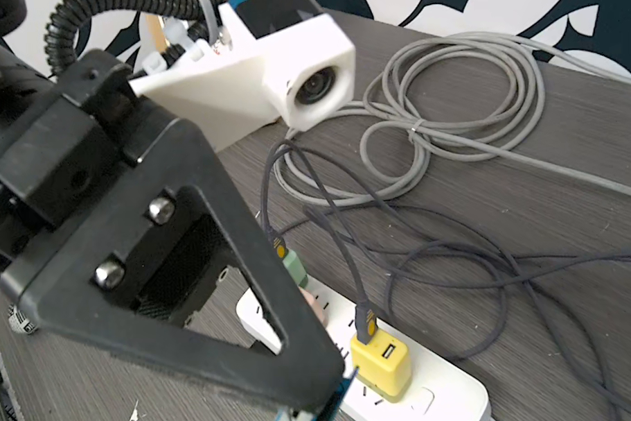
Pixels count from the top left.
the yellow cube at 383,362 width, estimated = 0.049m.
